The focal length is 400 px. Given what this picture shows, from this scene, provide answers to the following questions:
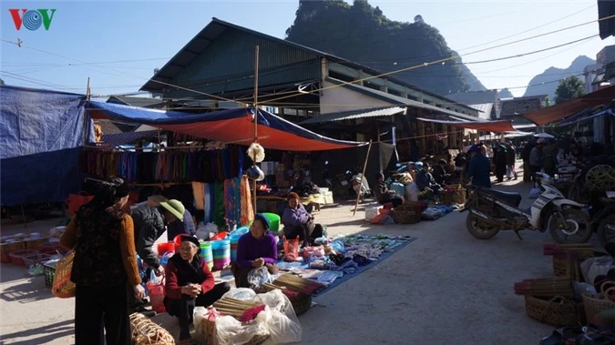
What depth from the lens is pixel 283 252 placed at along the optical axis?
612 centimetres

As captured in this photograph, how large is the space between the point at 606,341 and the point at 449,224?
18.6ft

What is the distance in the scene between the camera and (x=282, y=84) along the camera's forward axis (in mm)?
15695

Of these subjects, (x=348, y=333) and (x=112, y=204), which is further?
(x=348, y=333)

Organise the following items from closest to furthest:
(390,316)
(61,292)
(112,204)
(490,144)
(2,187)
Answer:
(112,204)
(61,292)
(390,316)
(2,187)
(490,144)

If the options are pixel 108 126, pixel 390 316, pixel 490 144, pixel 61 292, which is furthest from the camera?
pixel 490 144

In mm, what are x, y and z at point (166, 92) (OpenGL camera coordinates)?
(-7158, 4064, -20078)

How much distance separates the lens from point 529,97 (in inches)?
1447

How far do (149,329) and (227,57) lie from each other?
16.4 meters

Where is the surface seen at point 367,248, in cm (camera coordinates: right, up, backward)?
(95, -119, -623)

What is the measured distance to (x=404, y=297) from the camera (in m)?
4.21

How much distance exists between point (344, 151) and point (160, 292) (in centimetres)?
891

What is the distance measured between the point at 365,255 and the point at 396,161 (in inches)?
287

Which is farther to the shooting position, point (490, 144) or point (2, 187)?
point (490, 144)

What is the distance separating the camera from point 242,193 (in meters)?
6.67

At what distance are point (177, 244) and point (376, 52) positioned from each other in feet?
142

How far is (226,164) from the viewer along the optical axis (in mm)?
6848

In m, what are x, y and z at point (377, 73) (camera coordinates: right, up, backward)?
(3.26, 4.62, -18.42)

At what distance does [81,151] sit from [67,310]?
5.13 m

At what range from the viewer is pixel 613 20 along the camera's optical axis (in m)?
12.2

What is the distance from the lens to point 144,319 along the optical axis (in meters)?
3.25

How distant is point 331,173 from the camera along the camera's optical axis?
41.5ft

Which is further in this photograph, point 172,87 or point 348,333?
point 172,87
